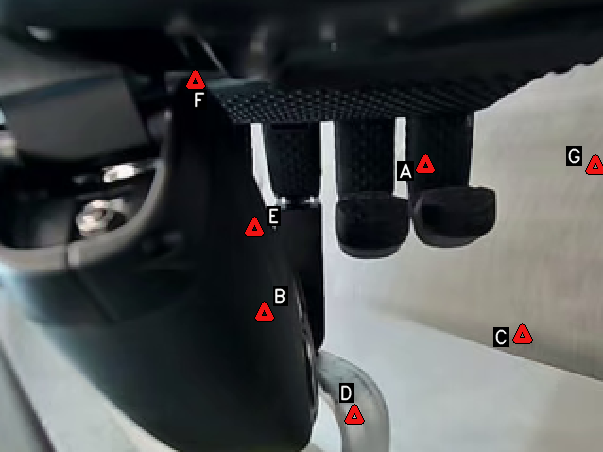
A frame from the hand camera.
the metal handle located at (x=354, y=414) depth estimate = 12.2 cm
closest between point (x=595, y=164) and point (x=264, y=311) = point (x=264, y=311)
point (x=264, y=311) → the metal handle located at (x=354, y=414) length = 7.0 cm
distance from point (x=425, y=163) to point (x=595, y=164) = 50.4 cm
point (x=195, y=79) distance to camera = 6.3 cm
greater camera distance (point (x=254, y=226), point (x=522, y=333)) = point (x=522, y=333)
